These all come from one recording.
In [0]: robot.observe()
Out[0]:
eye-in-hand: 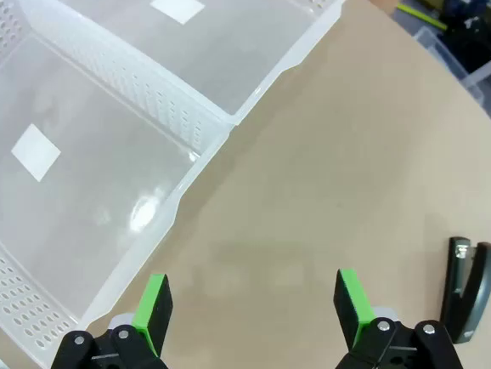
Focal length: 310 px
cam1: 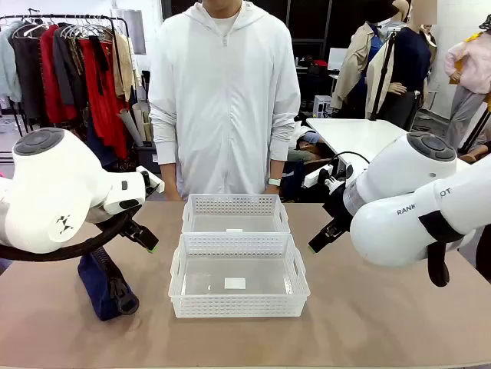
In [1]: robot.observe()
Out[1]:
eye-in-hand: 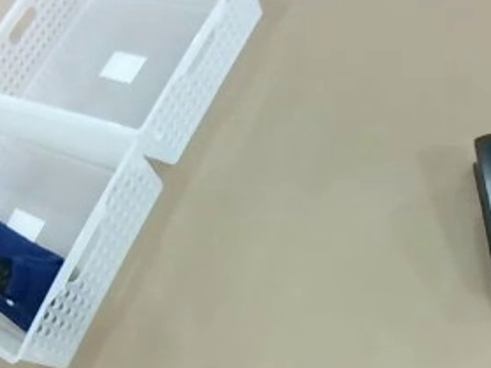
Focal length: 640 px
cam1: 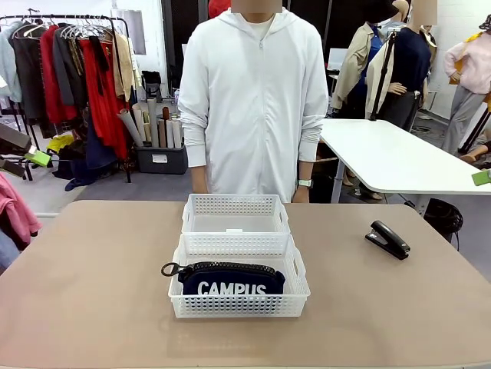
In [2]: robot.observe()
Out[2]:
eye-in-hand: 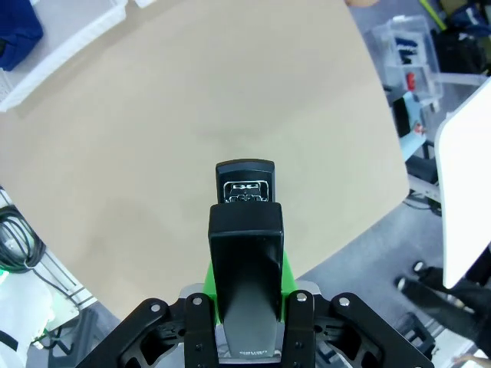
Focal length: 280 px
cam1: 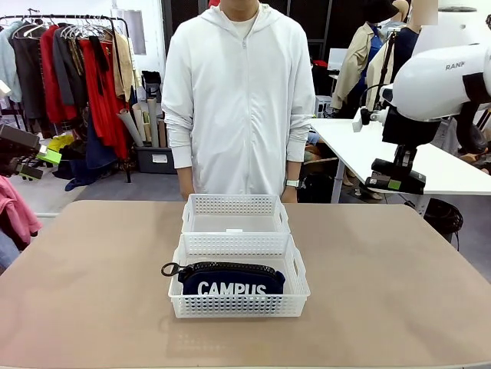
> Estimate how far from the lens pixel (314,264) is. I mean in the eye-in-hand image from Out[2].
Looks like 49 centimetres.
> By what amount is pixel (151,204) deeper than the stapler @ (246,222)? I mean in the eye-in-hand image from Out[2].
That's about 29 centimetres.
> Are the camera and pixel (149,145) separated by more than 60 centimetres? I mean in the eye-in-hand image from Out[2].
no
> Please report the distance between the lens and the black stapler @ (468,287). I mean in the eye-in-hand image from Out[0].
Approximately 25 centimetres.
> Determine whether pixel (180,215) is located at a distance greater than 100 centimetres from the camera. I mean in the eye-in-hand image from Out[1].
no
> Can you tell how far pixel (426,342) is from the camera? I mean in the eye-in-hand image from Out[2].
204 centimetres, roughly.
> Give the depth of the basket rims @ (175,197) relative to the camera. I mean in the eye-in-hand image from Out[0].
It's 19 centimetres away.
